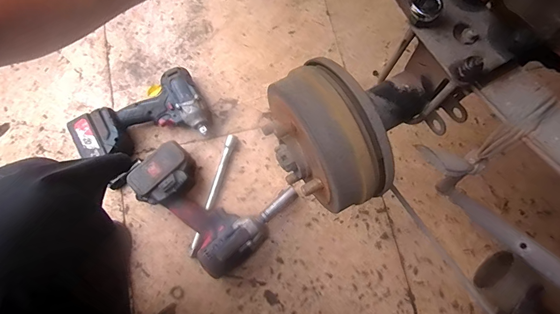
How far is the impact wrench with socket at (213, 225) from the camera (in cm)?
63.6
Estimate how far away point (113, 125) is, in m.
0.636
